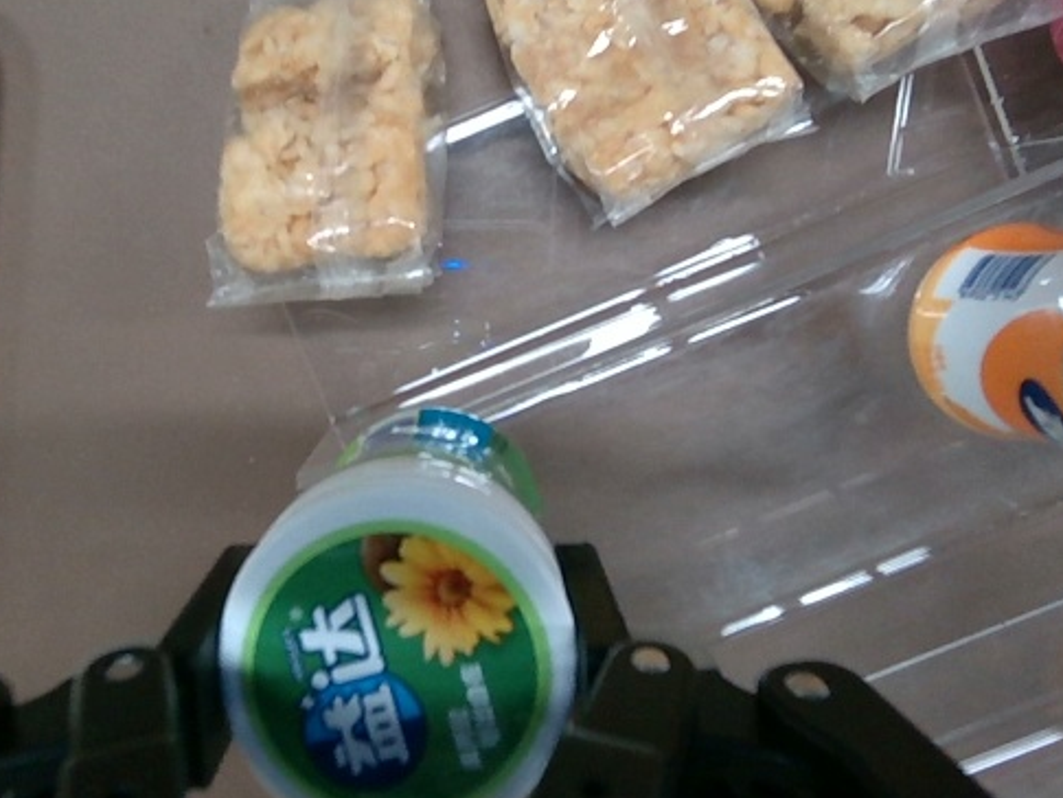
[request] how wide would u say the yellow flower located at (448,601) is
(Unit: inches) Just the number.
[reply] 0.7
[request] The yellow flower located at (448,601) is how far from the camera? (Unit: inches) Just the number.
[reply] 4.9
